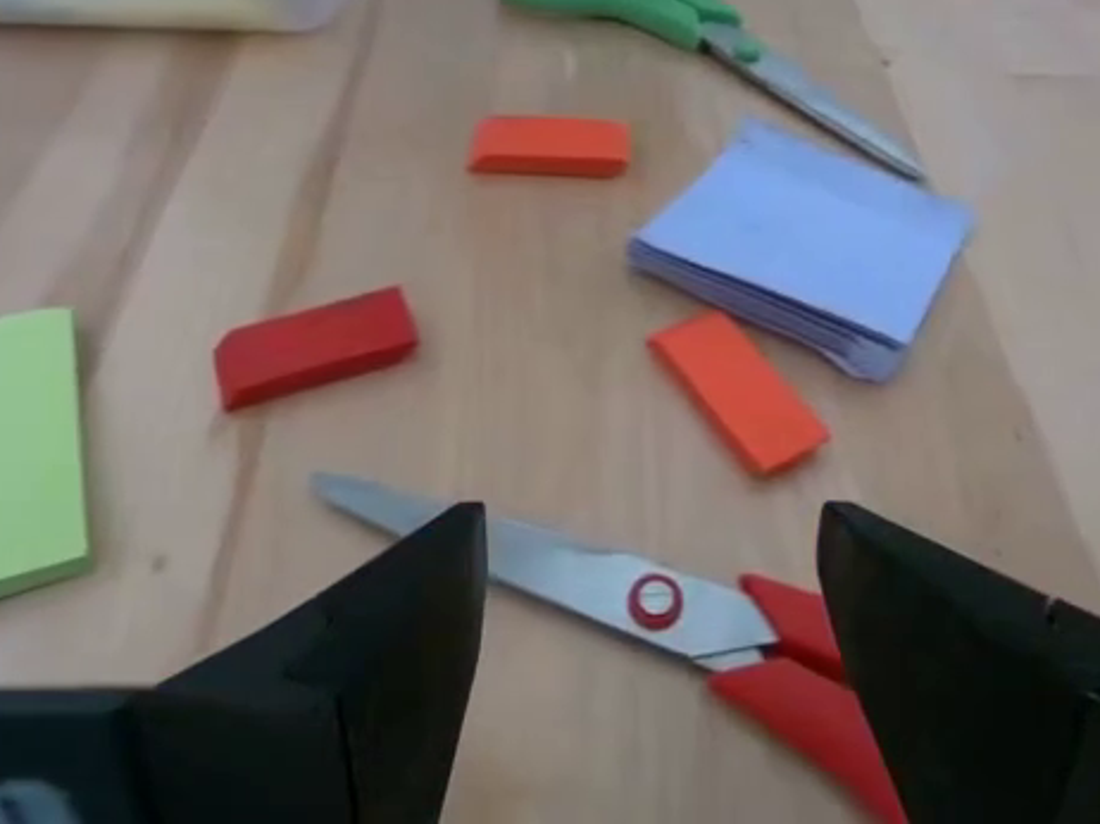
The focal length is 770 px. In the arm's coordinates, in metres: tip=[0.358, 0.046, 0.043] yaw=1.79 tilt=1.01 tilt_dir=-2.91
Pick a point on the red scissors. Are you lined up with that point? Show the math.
Red scissors: pixel (632, 608)
Spot straight below the gripper: (630, 660)
Offset right in the image ≈ 0.000 m
Offset up in the image ≈ 0.009 m
Image right, in the arm's axes = (cos(yaw), sin(yaw)) = (cos(1.79), sin(1.79)) = (-0.217, 0.976)
Image up, in the arm's axes = (-sin(yaw), cos(yaw)) = (-0.976, -0.217)
Move = offset right · image right + offset up · image up = 0.000 · (-0.217, 0.976) + 0.009 · (-0.976, -0.217) = (-0.009, -0.002) m
Target = tip + move = (0.358, 0.046) + (-0.009, -0.002) = (0.349, 0.044) m
Distance to move = √((-0.009)² + (-0.002)²) = 0.009 m
Lined up (within 0.02 m)? 0.009 < 0.02, so yes
